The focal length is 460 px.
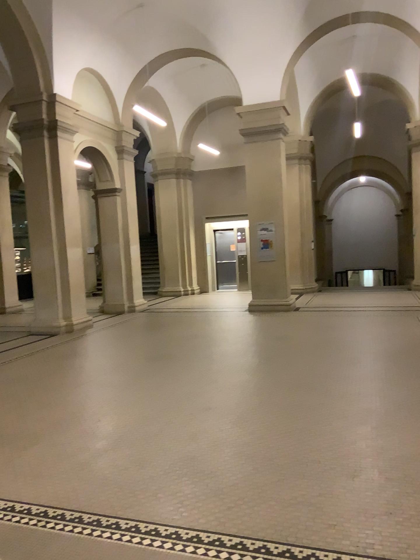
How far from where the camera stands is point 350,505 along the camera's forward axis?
2723 mm

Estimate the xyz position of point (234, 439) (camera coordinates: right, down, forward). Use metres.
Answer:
(0.20, 1.33, 3.72)

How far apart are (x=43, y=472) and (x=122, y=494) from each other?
28.8 inches

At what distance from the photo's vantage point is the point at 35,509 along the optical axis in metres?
2.85

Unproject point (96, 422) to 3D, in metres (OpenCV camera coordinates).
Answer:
(-1.03, 1.35, 4.22)

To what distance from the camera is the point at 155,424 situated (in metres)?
4.11

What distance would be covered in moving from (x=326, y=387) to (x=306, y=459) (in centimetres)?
161

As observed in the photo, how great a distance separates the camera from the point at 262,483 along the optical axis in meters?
3.02

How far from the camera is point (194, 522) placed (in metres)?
2.62

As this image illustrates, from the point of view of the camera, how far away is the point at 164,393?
490 centimetres

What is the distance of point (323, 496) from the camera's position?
283 cm

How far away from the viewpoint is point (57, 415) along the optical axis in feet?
14.5

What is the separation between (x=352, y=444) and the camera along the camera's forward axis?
3512mm

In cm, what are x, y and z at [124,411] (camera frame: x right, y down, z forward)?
(-81, 132, 445)
